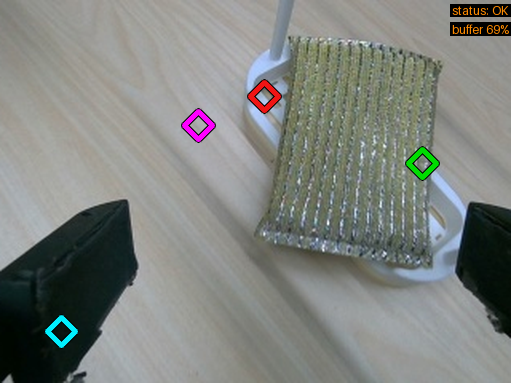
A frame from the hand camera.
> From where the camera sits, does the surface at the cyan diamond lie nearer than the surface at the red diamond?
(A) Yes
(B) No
(A)
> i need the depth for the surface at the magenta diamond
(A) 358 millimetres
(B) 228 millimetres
(B)
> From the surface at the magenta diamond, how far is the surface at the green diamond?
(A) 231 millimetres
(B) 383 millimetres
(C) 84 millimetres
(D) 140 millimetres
(D)
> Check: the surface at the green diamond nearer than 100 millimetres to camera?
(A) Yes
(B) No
(B)
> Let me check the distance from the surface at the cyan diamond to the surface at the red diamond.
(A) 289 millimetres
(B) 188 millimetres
(B)
